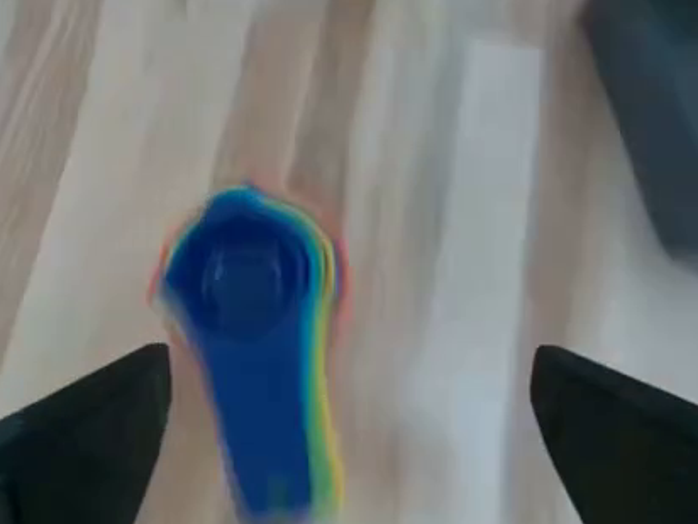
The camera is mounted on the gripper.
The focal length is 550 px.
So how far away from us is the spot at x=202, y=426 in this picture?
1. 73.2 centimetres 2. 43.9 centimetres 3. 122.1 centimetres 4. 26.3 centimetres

4

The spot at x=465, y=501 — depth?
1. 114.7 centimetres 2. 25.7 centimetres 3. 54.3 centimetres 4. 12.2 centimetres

2

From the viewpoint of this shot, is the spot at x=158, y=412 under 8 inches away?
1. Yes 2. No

1

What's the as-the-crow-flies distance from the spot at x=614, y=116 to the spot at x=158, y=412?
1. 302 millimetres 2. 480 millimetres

1

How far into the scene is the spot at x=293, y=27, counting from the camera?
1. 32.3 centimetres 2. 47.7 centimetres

1

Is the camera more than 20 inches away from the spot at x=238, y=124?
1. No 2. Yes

1

